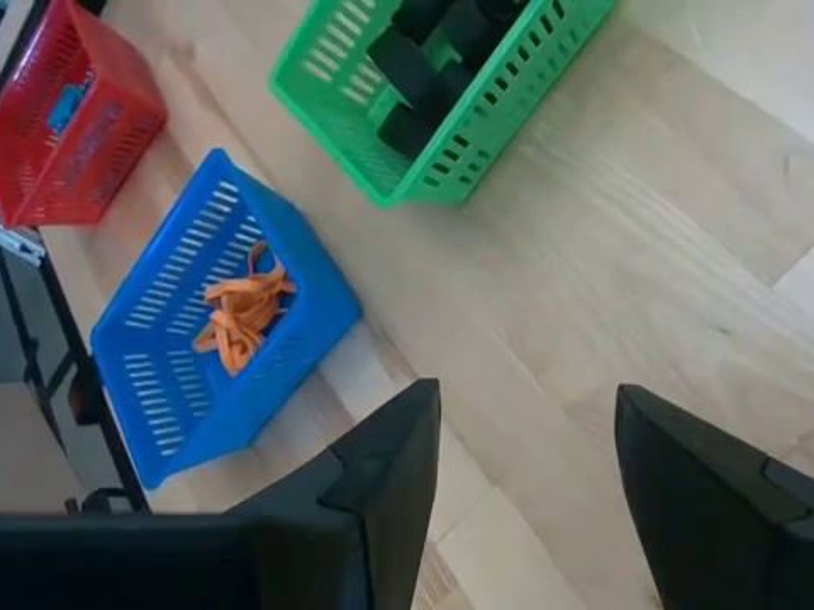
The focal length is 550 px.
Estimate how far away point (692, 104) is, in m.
0.22
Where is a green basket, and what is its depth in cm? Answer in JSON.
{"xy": [329, 83], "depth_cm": 28.4}
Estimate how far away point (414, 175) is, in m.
0.22
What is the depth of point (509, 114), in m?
0.24
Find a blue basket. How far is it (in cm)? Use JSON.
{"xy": [231, 405], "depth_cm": 27.0}
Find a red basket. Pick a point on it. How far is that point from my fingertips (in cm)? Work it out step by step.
Where the fingertips would meet: at (532, 402), depth ≈ 10.9 cm
Red basket: at (77, 119), depth ≈ 36.8 cm
Forward = object depth - fingertip depth = 36.8 - 10.9 = 25.9 cm
Right of the fingertips ≈ -28.3 cm
Down from the fingertips ≈ -14.7 cm
Total distance = sqrt(forward^2 + right^2 + down^2) = sqrt(25.9^2 + (-28.3)^2 + (-14.7)^2) = 41.1 cm
